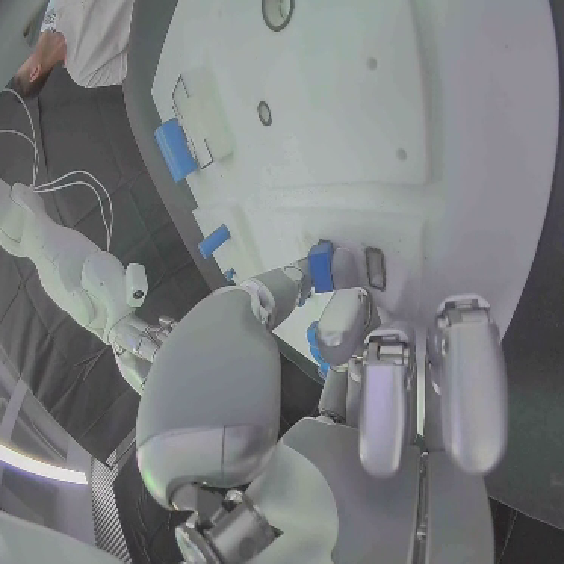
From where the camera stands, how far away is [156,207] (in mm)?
918

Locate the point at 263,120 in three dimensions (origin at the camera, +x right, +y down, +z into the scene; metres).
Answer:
(-0.013, -0.081, 0.116)

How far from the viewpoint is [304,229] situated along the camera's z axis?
5.63 inches

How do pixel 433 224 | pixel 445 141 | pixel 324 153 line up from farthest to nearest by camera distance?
1. pixel 324 153
2. pixel 433 224
3. pixel 445 141

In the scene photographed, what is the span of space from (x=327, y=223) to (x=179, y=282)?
1.176 meters

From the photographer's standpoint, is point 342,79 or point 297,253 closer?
point 342,79

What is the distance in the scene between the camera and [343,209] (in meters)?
0.113

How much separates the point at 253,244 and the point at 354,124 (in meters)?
0.166

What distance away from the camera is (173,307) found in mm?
1118

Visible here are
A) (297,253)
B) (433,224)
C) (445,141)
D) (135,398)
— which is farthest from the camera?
(135,398)

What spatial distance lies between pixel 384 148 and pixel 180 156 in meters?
0.232

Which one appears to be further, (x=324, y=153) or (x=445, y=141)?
(x=324, y=153)

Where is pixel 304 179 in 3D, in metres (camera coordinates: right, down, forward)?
(0.012, -0.049, 0.117)

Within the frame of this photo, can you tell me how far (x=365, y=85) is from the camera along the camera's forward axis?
0.064 m

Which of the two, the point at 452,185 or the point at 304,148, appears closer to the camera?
the point at 452,185

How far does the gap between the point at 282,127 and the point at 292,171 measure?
0.022 m

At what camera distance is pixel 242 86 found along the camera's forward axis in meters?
0.114

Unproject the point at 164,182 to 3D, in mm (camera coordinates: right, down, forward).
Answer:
(-293, -199, 451)

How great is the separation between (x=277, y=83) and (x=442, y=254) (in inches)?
4.35

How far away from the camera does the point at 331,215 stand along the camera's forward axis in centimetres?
11.6

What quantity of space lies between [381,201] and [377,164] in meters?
0.019

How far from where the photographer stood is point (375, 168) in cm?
8.0

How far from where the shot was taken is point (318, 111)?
0.282 ft
